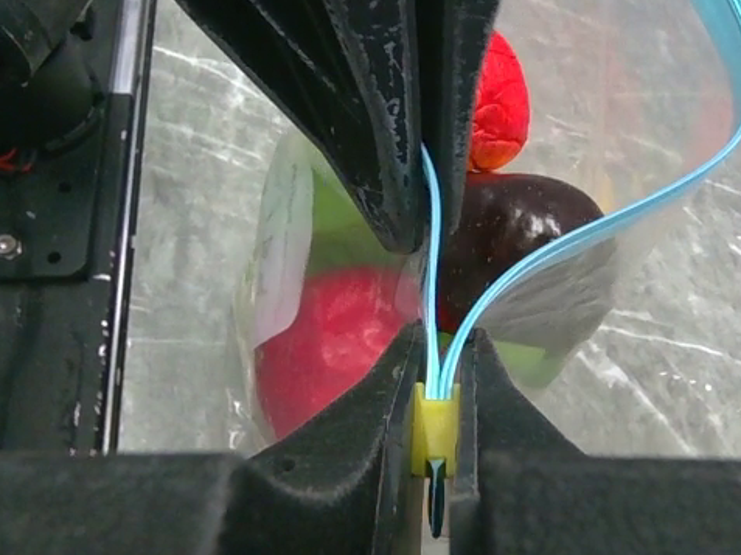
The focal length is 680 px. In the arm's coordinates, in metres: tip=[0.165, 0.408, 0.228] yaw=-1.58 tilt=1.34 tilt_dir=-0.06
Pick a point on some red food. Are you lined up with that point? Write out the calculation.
Red food: pixel (356, 300)
Spot straight below the gripper: (369, 481)
Gap right in the image ≈ -0.018 m
Gap up in the image ≈ 0.036 m
Image right, in the arm's axes = (cos(yaw), sin(yaw)) = (cos(-1.58), sin(-1.58)) = (-0.009, -1.000)
Image up, in the arm's axes = (-sin(yaw), cos(yaw)) = (1.000, -0.009)
Move = gap right · image right + gap up · image up = -0.018 · (-0.009, -1.000) + 0.036 · (1.000, -0.009) = (0.036, 0.018) m
New position = tip + move = (0.165, 0.408) + (0.036, 0.018) = (0.201, 0.426) m
Length of the move = √(0.036² + 0.018²) = 0.040 m
Lined up (within 0.02 m)? 0.040 ≥ 0.02, so no
